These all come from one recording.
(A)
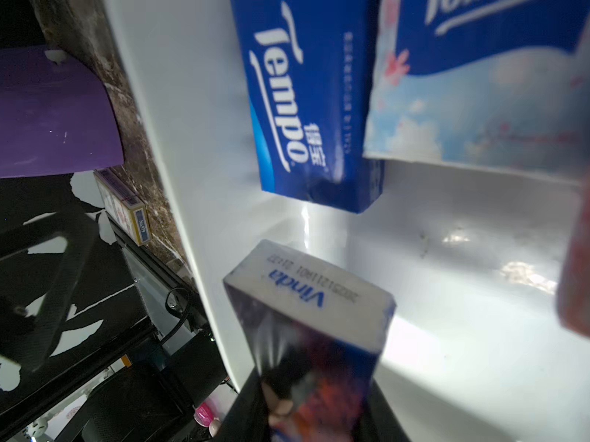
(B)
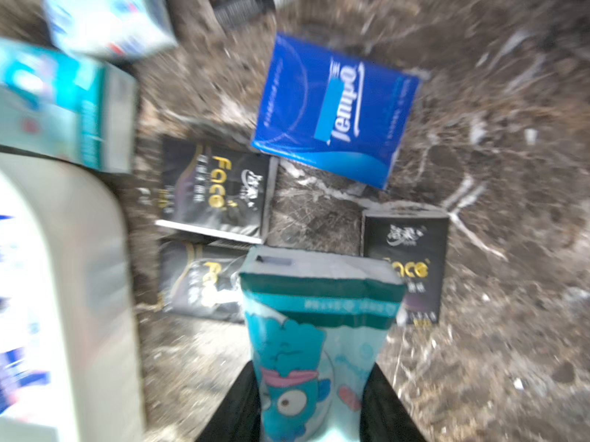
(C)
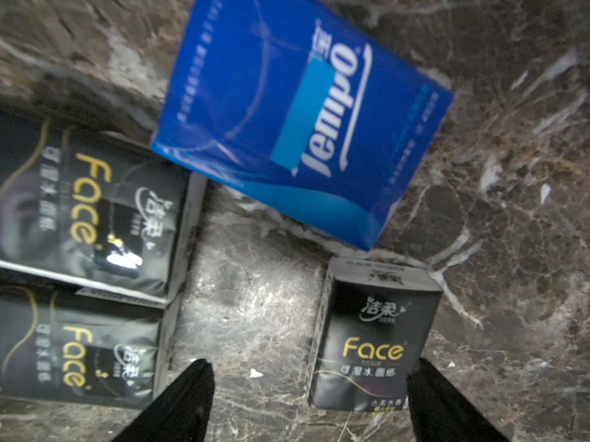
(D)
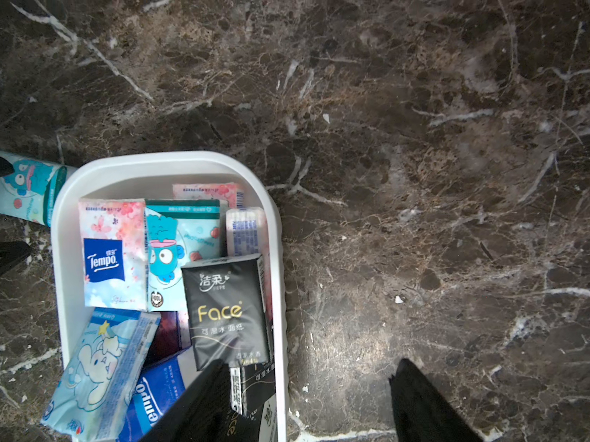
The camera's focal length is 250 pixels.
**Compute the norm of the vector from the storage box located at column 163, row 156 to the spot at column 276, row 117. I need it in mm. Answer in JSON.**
{"answer_mm": 97}

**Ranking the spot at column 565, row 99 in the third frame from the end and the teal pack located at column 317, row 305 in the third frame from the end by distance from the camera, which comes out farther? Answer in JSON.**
{"answer": "spot at column 565, row 99 in the third frame from the end"}

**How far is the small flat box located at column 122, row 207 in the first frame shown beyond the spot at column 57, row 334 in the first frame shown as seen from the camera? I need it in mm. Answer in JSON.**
{"answer_mm": 170}

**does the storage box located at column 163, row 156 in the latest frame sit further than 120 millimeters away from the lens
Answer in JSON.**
{"answer": true}

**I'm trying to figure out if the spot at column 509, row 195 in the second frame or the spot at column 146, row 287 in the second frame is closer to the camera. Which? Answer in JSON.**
{"answer": "spot at column 509, row 195 in the second frame"}

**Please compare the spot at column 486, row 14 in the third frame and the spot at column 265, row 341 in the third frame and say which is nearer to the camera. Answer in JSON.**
{"answer": "spot at column 486, row 14 in the third frame"}

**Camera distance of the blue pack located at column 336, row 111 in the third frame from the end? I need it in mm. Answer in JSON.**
{"answer_mm": 123}

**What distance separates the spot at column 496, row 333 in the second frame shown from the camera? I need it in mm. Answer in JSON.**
{"answer_mm": 163}

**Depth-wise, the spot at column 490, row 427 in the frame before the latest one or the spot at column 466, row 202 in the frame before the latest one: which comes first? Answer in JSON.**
{"answer": "spot at column 490, row 427 in the frame before the latest one"}

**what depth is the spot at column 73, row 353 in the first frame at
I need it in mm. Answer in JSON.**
{"answer_mm": 486}

